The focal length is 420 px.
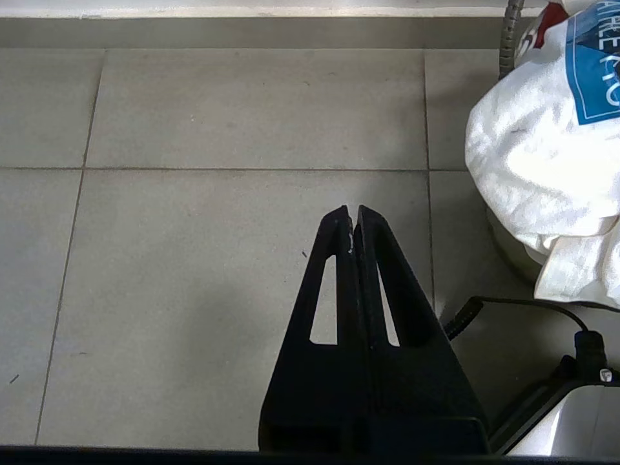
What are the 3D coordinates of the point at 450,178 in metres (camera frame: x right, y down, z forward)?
(0.238, -0.091, 0.705)

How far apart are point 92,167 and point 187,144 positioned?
0.557 ft

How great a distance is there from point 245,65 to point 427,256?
1.534ft

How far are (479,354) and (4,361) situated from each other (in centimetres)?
73.6

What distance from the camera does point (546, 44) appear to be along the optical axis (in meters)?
0.32

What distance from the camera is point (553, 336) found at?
0.62 m

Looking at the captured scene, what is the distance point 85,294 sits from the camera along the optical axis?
0.68 meters

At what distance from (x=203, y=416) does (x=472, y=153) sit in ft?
1.74

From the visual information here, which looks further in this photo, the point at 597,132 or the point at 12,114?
the point at 12,114

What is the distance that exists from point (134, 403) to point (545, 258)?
59.4 centimetres

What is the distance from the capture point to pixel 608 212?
302 millimetres

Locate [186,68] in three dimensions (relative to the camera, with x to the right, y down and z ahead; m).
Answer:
(-0.223, -0.300, 0.768)

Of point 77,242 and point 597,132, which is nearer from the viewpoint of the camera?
point 597,132

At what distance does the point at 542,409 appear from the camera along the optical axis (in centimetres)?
38.4

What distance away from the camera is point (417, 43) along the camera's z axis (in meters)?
0.75

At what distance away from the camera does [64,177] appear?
73.1cm

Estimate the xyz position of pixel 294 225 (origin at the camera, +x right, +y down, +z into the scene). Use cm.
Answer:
(-2.5, -1.2, 69.6)

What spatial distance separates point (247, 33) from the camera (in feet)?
2.42

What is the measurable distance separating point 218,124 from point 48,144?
306 mm

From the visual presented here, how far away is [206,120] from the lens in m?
0.74

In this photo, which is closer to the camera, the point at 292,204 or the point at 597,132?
the point at 597,132
